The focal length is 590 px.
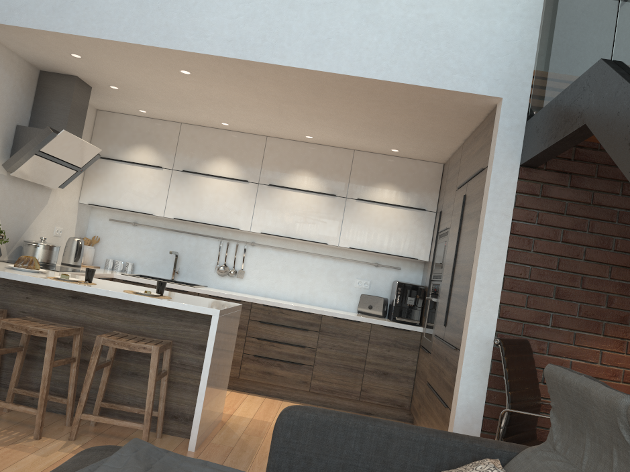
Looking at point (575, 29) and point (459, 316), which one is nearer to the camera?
point (575, 29)

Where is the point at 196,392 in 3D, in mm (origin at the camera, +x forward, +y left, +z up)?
(3782, 750, -994)

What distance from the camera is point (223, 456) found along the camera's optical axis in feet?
11.6

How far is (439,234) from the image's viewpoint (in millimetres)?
5262

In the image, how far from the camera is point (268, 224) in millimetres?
5712

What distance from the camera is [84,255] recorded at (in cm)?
592

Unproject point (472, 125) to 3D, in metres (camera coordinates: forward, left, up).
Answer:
(4.27, -1.13, 0.80)

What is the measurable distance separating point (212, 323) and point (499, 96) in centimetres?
221

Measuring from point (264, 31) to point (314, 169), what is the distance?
7.05 ft

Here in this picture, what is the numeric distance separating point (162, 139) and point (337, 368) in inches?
109

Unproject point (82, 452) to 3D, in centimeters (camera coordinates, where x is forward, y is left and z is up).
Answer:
(211, 82, -77)

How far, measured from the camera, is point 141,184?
5.80 metres

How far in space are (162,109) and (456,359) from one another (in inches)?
135

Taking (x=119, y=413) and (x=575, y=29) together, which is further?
(x=119, y=413)

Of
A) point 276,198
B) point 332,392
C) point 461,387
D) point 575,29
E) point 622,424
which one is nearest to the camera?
point 622,424

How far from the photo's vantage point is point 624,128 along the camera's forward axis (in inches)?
86.6

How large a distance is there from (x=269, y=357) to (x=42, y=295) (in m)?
2.14

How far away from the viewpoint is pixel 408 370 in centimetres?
529

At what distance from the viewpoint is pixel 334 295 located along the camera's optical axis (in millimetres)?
5951

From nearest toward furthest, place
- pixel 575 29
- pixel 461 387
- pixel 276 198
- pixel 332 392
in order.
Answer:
pixel 575 29 → pixel 461 387 → pixel 332 392 → pixel 276 198

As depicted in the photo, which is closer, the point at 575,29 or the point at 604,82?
the point at 604,82

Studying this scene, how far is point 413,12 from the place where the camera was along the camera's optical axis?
3.66 meters

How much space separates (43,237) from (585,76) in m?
4.19
